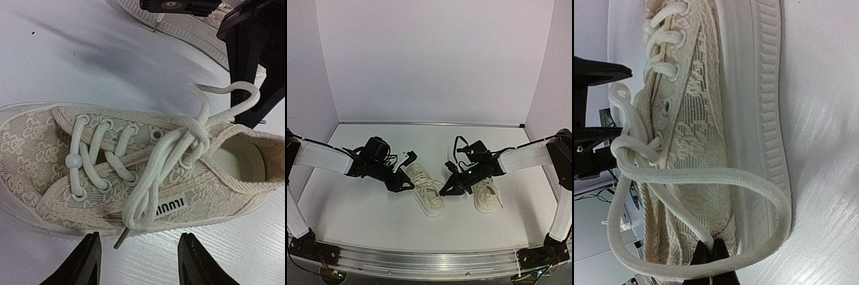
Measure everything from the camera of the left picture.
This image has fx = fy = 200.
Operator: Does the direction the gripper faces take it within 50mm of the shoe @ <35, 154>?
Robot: no
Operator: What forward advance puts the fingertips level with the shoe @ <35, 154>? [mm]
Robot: about 42mm
